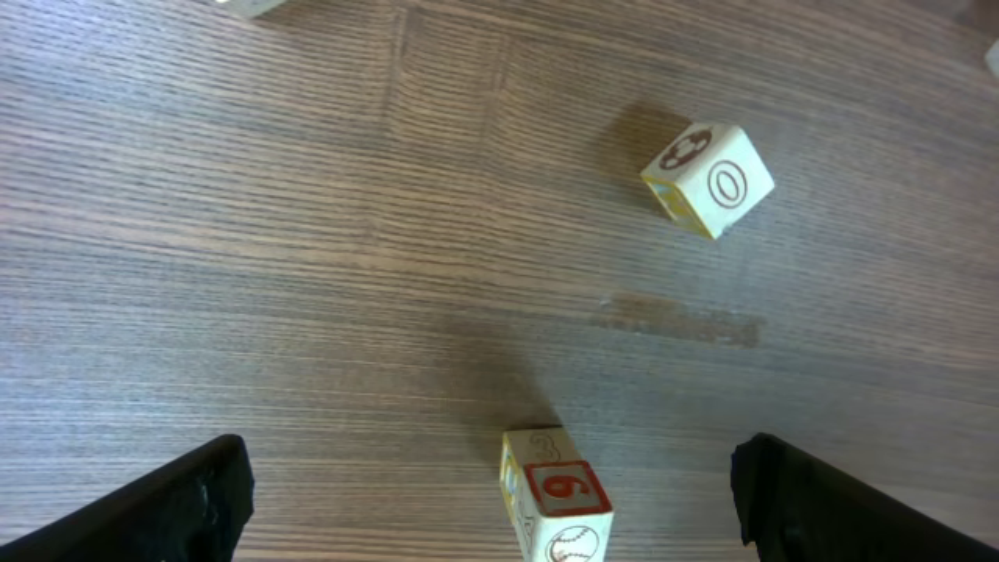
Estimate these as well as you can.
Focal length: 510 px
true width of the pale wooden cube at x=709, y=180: 4.0 cm.
